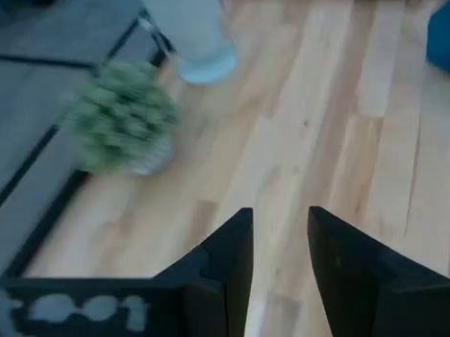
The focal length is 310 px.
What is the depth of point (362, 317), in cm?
6.6
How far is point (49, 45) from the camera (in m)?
2.40
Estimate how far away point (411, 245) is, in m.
0.33
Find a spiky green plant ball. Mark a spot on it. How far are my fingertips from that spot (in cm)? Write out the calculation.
Where the fingertips would meet: pixel (283, 221), depth ≈ 11.0 cm
Spiky green plant ball: pixel (121, 116), depth ≈ 36.0 cm
Forward = object depth - fingertip depth = 36.0 - 11.0 = 25.0 cm
Right of the fingertips ≈ -16.4 cm
Down from the fingertips ≈ -7.8 cm
Distance = √(forward² + right² + down²) = √(25.0² + (-16.4)² + (-7.8)²) = 30.9 cm
